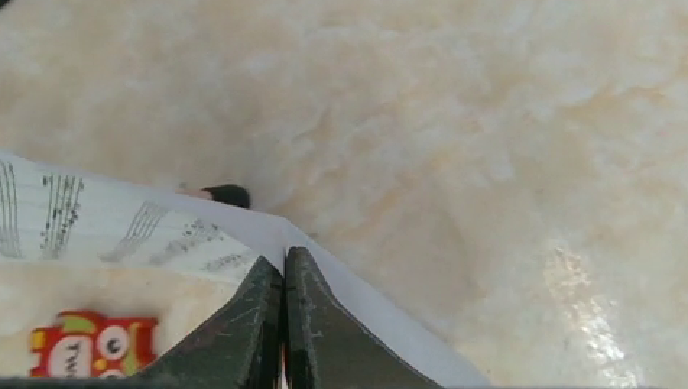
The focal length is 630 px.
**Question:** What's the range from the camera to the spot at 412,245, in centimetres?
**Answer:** 33.5 cm.

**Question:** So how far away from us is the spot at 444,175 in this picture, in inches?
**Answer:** I'd estimate 13.3 in.

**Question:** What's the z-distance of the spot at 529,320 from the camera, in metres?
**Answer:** It's about 0.321 m away.

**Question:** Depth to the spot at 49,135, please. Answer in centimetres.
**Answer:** I'd estimate 37.9 cm.

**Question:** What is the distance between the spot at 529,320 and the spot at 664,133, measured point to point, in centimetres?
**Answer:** Straight line: 11.7 cm.

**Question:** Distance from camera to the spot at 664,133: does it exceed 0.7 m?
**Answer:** no

